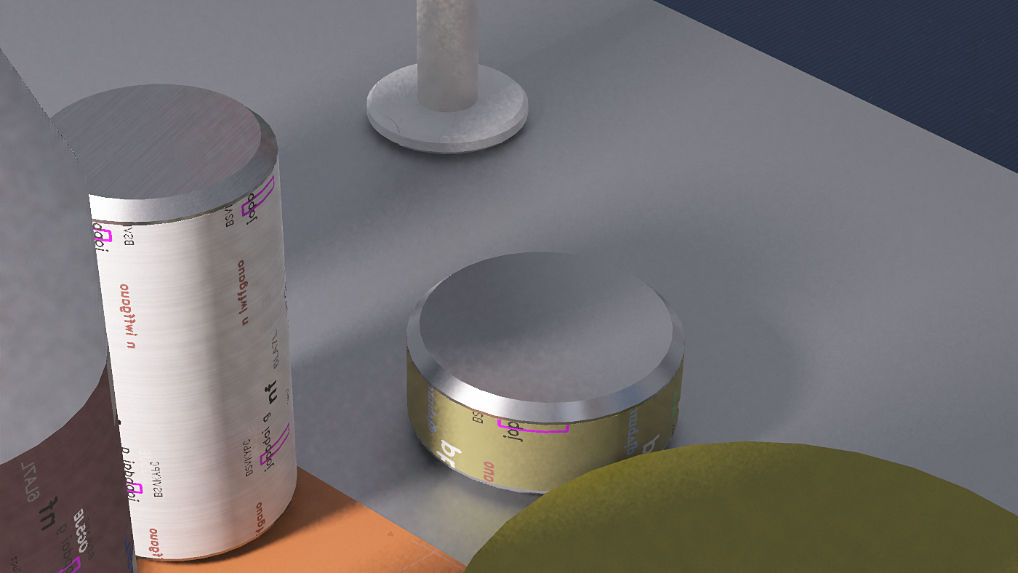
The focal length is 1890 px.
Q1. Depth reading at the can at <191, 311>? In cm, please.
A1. about 48.4 cm

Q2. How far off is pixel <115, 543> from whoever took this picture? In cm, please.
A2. about 38.3 cm

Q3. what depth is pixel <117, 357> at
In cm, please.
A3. about 49.0 cm

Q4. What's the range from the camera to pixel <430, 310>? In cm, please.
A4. about 57.9 cm

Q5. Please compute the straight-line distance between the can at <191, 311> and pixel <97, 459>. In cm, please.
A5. about 12.0 cm

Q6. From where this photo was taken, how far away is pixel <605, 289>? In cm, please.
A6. about 58.9 cm

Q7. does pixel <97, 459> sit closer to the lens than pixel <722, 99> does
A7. yes

